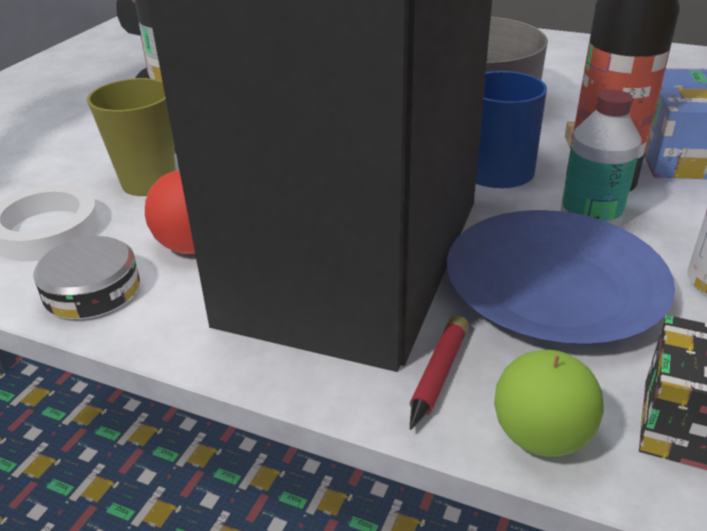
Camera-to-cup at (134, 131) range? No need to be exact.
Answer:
The camera's distance to the cup at (134, 131) comes out to 73cm.
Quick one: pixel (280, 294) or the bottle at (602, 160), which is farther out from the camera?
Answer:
Depth comparison of the bottle at (602, 160) and pixel (280, 294): the farther is the bottle at (602, 160).
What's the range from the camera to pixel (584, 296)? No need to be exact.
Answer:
Seen from the camera, pixel (584, 296) lies at a depth of 62cm.
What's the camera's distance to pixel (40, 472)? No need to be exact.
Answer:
Relative to the camera, pixel (40, 472) sits at a depth of 158cm.
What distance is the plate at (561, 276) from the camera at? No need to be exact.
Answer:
The image puts the plate at (561, 276) at a depth of 64cm.
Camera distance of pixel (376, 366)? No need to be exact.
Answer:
From the viewpoint of this photo, pixel (376, 366) is 56cm away.
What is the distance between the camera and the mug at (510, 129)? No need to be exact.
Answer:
The camera is separated from the mug at (510, 129) by 74cm.
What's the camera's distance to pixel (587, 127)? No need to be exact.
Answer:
Seen from the camera, pixel (587, 127) lies at a depth of 66cm.
